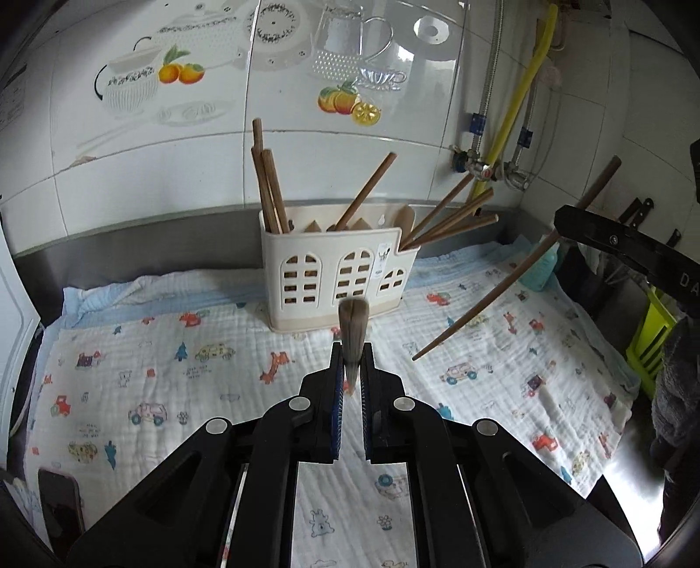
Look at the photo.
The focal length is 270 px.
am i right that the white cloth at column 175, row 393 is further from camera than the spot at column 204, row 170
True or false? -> False
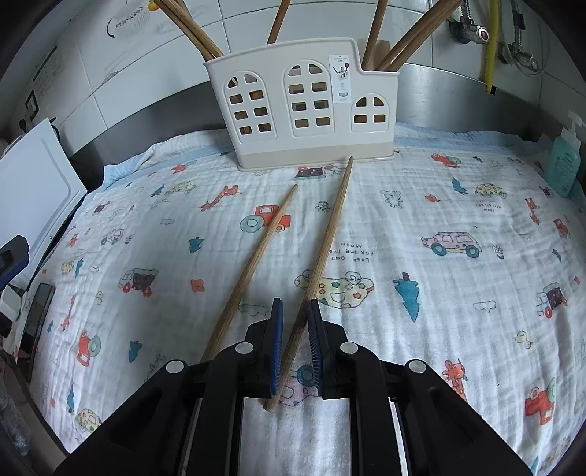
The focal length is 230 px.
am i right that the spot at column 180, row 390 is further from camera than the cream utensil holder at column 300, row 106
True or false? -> False
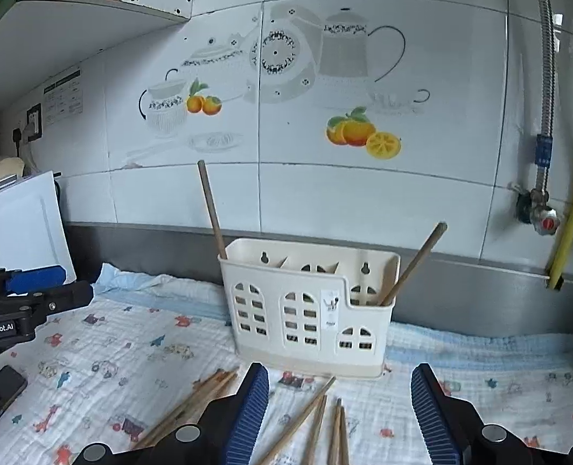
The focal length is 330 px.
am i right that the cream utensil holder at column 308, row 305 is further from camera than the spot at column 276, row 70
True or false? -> False
